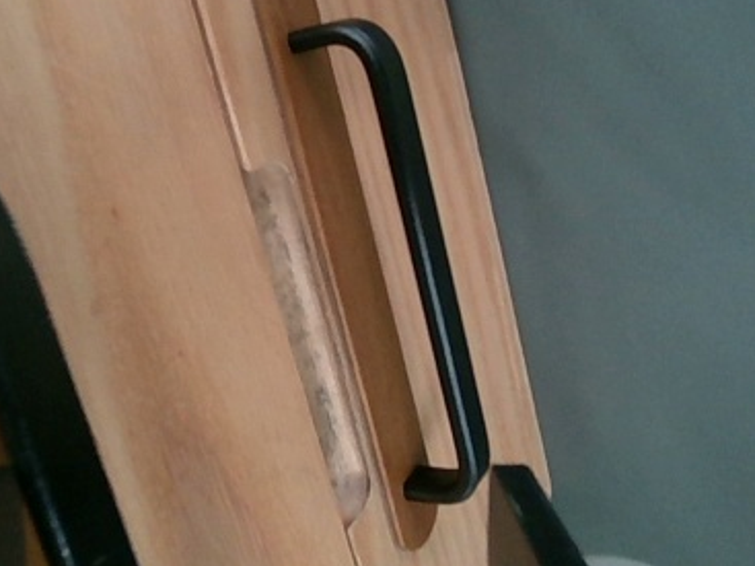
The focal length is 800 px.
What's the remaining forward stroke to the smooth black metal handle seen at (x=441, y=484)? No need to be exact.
Around 12 cm.
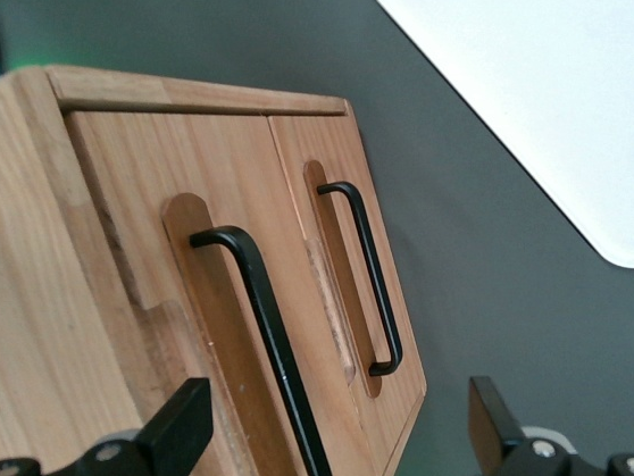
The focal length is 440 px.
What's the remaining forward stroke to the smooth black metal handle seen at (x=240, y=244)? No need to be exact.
Around 6 cm.
